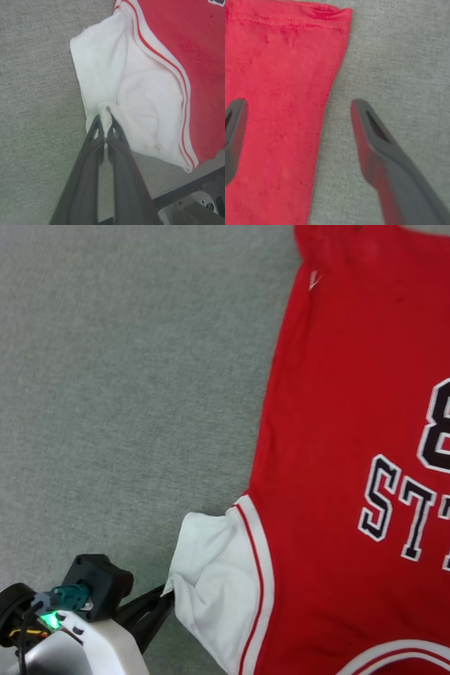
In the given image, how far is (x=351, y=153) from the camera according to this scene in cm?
18.2

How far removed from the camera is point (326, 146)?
18.2 cm

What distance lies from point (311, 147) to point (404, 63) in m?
0.088

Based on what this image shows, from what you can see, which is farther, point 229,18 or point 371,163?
point 229,18

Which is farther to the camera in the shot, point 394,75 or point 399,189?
point 394,75

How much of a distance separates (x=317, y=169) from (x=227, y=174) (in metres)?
0.104

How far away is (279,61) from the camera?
18.5 cm

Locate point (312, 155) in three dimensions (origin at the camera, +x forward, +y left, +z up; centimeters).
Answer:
(18.1, 1.8, -2.9)

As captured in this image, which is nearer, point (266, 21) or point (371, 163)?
point (371, 163)

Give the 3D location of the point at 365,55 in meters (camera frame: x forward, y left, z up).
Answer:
(0.189, -0.019, 0.041)

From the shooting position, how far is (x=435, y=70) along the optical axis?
0.624 feet

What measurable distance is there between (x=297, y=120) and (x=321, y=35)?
0.065m

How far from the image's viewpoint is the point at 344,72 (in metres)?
0.187

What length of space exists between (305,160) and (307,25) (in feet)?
0.323

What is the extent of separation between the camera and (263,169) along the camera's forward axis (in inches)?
7.02

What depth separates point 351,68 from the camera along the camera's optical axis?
7.37 inches

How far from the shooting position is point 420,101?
0.188 meters

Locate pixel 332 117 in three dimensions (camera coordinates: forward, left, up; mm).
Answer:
(183, 4, -3)

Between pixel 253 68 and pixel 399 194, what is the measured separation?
14.4 cm

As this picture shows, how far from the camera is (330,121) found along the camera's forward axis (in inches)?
7.20

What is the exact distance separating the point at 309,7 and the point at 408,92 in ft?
0.312
